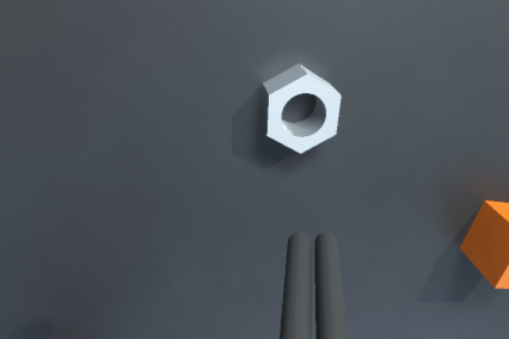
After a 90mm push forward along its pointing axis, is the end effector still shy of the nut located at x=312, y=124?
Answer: Yep.
